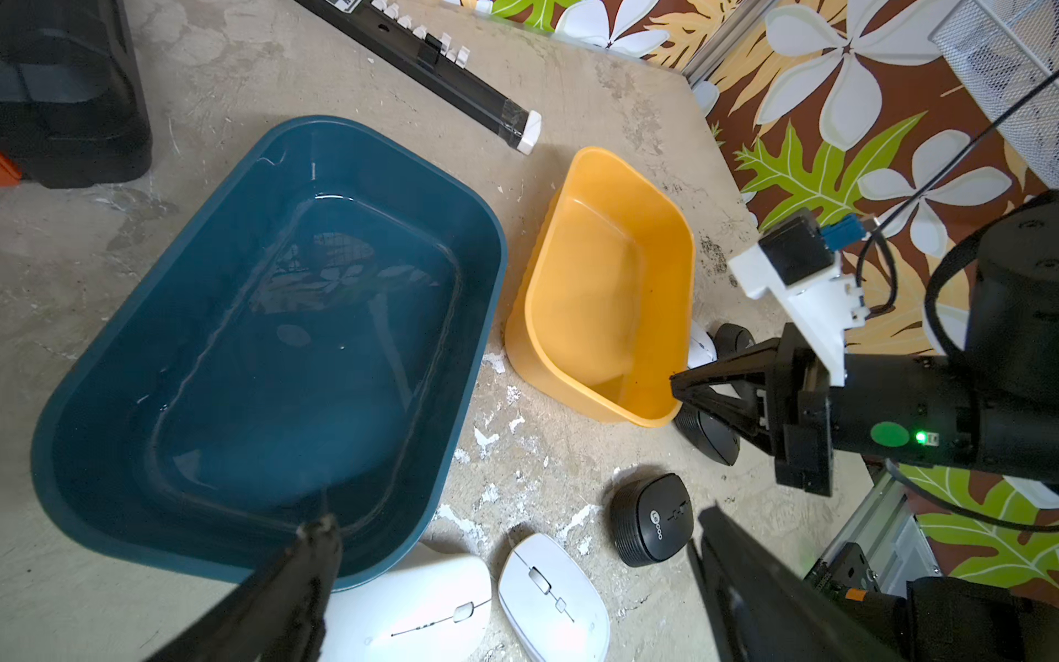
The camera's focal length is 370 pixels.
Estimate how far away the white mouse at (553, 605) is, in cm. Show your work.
Actual size ≈ 5.9 cm
Opposite edges: (515, 628), (591, 584)
Apparent size = √((591 − 515)² + (628 − 584)²) = 88 px
Depth = focal length × actual size ÷ apparent size = 370 × 5.9 ÷ 88 = 24.8 cm
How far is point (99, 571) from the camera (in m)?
0.181
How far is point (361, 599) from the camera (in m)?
0.206
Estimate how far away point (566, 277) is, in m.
0.378
